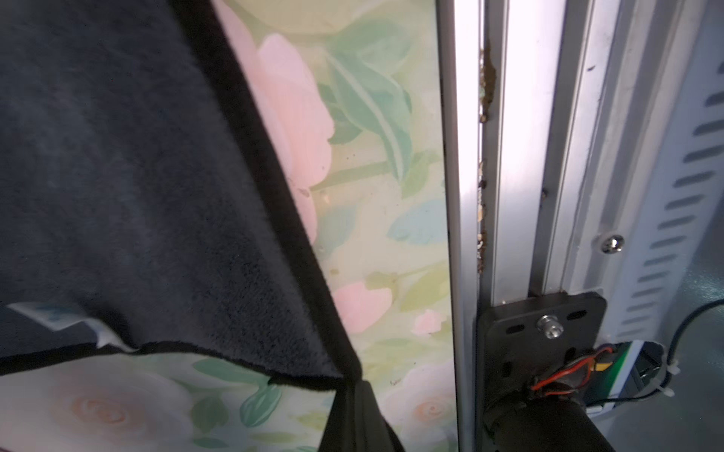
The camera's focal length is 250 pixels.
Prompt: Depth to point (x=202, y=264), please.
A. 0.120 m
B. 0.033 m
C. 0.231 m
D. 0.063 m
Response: A

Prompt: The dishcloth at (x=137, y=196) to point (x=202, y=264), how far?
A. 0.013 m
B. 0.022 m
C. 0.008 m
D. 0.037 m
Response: D

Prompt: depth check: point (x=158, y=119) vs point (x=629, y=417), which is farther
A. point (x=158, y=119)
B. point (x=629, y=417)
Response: B

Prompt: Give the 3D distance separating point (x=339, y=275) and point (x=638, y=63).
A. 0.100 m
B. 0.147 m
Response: B

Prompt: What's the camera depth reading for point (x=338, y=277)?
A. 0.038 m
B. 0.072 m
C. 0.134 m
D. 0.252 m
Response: C

